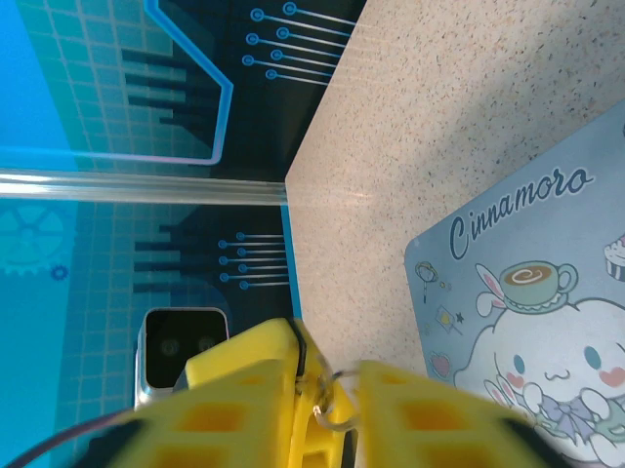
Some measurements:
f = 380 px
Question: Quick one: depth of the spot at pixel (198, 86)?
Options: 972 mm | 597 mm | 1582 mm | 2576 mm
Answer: 597 mm

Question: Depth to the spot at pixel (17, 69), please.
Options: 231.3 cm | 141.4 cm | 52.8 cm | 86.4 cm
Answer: 52.8 cm

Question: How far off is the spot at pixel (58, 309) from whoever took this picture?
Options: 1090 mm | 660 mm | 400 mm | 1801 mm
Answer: 660 mm

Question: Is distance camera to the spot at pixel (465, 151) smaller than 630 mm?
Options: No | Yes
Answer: Yes

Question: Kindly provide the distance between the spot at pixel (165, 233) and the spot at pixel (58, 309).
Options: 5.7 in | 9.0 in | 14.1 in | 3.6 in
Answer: 9.0 in

